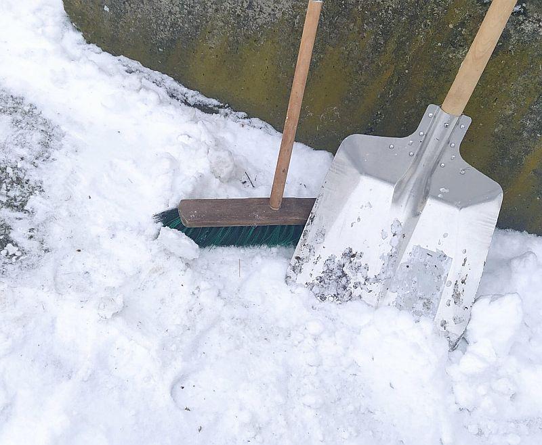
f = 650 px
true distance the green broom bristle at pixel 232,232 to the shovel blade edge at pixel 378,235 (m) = 0.3
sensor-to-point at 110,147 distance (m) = 1.3
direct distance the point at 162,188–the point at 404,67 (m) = 0.5
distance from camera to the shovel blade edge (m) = 1.3
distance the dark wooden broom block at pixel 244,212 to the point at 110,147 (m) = 0.3
